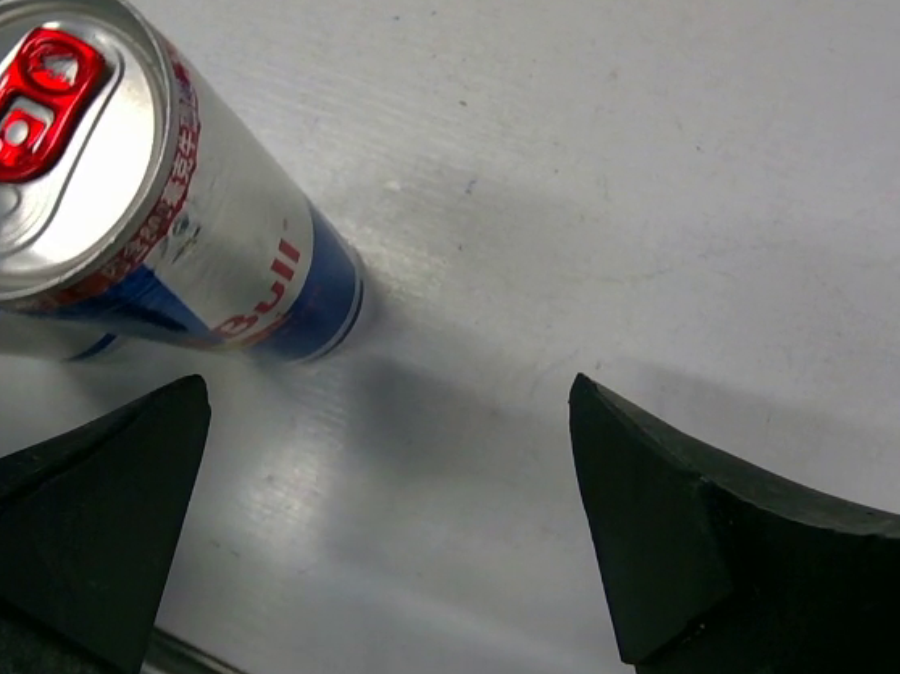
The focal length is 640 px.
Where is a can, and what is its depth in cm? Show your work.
Location: (70, 176)
Endpoints: (93, 323), (156, 30)
Apparent size = sqrt((156 - 93)**2 + (323 - 30)**2) = 300 px
Real size ~ 4.8 cm
Depth = focal length * real size / apparent size = 640 * 4.8 / 300 = 10.2 cm
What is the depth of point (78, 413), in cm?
23.0
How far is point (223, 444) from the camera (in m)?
0.221
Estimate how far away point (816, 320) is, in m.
0.200
